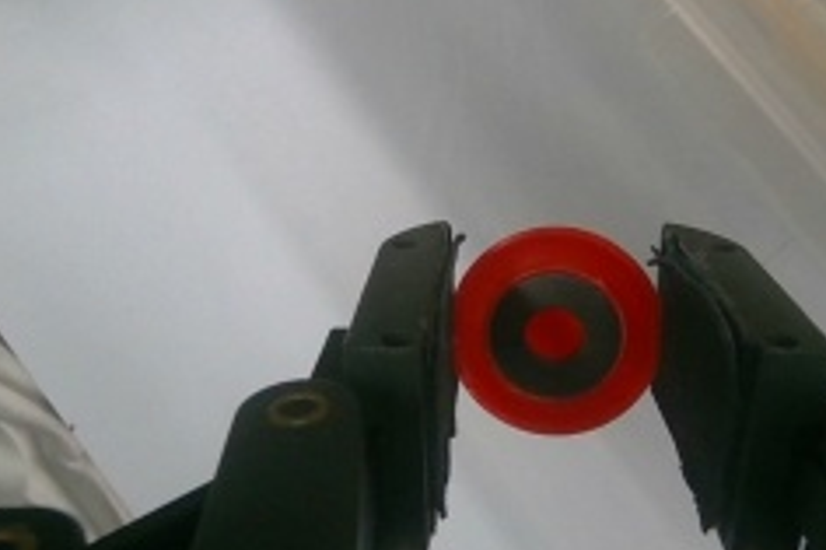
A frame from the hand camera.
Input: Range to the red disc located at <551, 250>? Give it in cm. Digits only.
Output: 8.8
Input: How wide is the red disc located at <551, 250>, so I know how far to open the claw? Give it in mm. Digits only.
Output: 24
